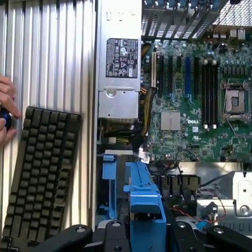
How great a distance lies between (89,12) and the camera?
1.654 feet

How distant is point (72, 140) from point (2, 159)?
18.4 centimetres

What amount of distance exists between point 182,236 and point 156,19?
1.364 ft

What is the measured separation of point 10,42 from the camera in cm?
49.8

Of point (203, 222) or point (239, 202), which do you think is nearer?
point (203, 222)

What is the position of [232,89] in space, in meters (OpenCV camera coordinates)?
(0.254, -0.087, 0.488)

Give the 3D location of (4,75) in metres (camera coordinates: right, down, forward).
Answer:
(-0.293, -0.122, 0.496)

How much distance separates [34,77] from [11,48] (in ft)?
0.306

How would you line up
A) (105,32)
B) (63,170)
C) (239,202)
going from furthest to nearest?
(63,170) > (239,202) > (105,32)

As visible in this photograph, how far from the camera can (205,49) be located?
0.493 meters

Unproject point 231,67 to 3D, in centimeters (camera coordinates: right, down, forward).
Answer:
(25.4, -14.0, 49.2)

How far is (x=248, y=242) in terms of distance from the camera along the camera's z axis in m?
0.085

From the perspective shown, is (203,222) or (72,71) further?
(72,71)

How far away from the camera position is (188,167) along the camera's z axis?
1.596 ft

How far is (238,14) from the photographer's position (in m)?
0.414

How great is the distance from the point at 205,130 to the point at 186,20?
241 mm

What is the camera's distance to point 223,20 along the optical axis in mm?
435

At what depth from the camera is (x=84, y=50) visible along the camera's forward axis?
503mm

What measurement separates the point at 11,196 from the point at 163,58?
46.1cm

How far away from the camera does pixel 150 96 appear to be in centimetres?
39.9

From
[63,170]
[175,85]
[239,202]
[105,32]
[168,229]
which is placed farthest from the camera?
[175,85]

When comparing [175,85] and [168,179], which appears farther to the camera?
[175,85]

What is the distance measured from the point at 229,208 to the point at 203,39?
1.241ft
